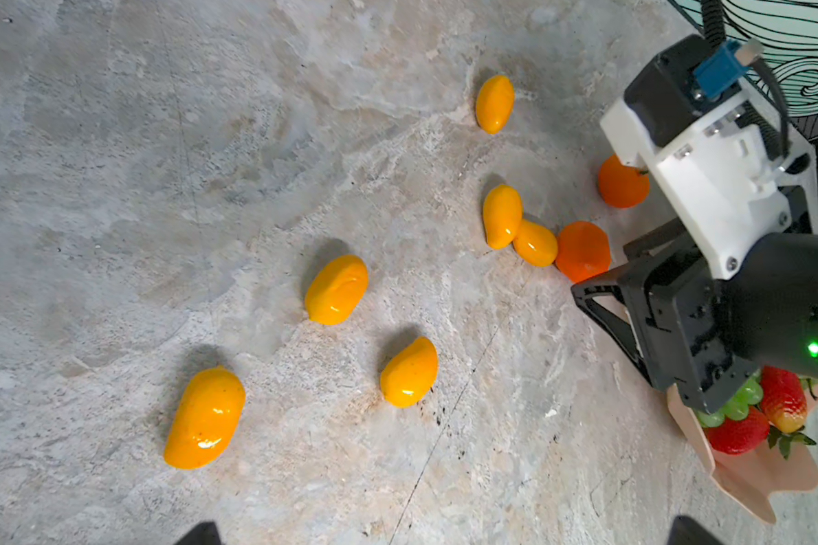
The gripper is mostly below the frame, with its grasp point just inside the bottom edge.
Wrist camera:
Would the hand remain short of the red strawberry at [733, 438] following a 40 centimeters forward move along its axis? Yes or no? No.
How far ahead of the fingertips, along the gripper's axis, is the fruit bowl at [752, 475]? About 21.2 centimeters.
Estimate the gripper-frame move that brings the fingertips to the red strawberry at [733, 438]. 23.3 centimeters right / 19.2 centimeters down / 21.5 centimeters forward.
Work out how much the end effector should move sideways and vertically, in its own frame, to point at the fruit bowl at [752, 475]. 25.7 centimeters right / 22.8 centimeters down.
